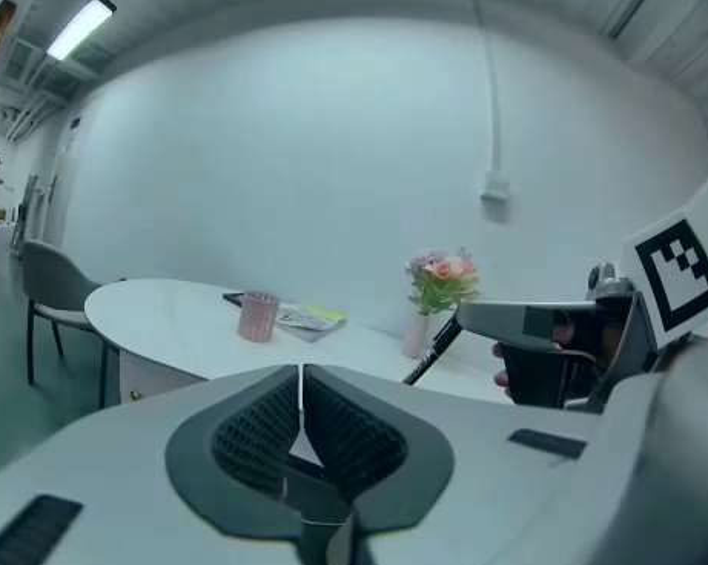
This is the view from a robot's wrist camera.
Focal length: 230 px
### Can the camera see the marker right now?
Yep.

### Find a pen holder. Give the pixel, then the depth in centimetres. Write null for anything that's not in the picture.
(258, 313), 49cm

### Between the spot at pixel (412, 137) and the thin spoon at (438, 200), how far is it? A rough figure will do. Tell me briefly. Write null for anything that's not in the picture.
null

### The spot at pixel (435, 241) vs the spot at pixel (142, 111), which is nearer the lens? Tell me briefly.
The spot at pixel (435, 241) is in front.

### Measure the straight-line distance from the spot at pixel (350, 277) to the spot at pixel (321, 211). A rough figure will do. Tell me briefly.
My estimate is 28cm.

